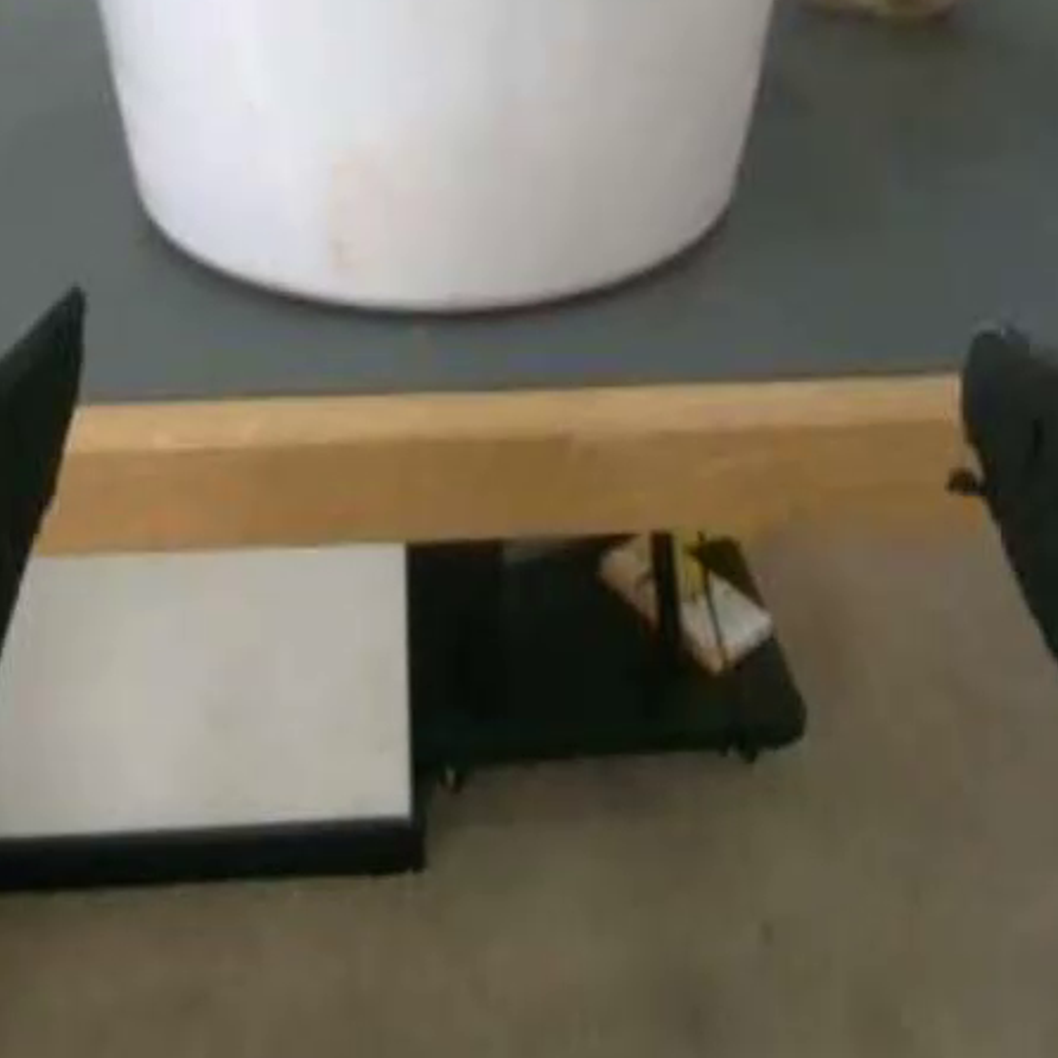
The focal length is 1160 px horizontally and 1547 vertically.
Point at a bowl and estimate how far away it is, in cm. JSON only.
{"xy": [432, 10], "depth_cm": 27.1}
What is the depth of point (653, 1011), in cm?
109.5
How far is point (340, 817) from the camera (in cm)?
119.3
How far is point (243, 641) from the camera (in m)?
1.124
